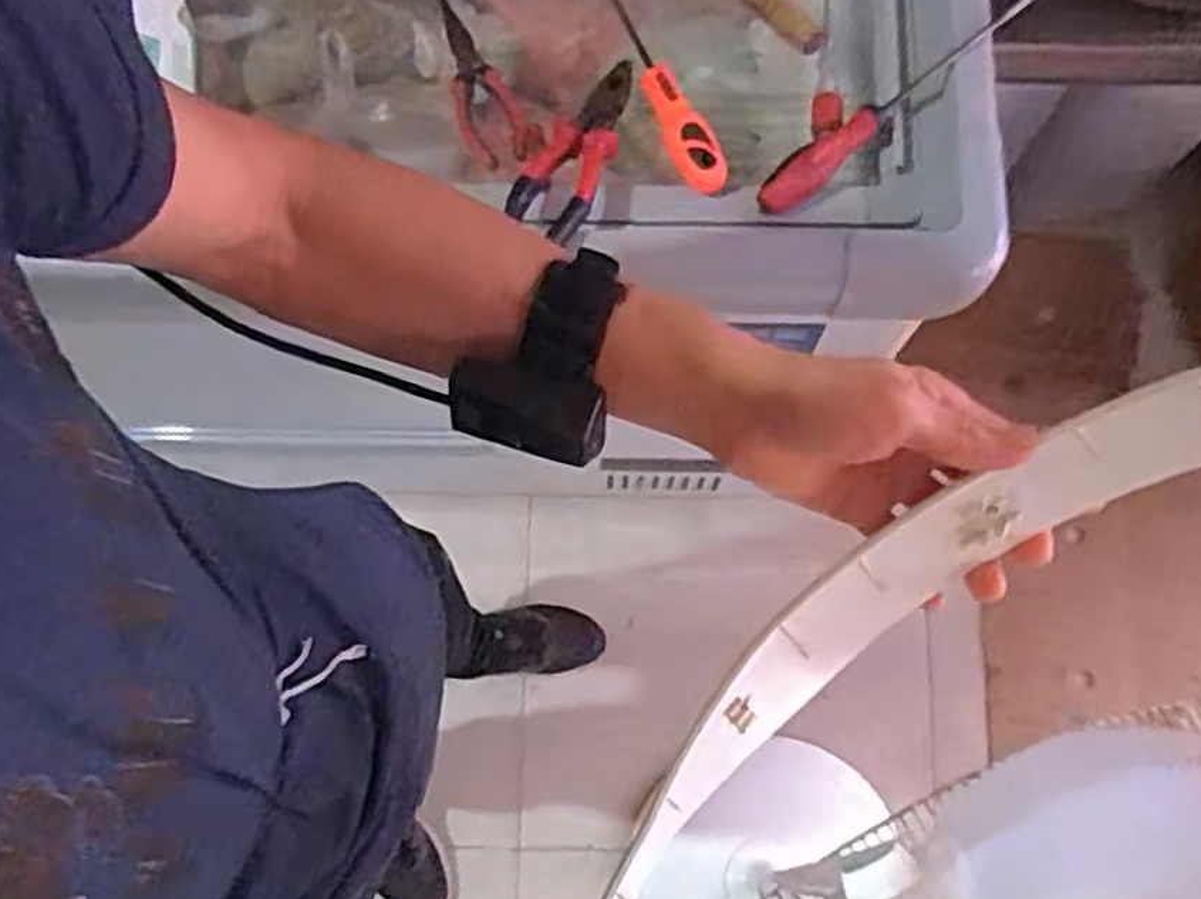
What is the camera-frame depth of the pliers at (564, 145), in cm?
71.6
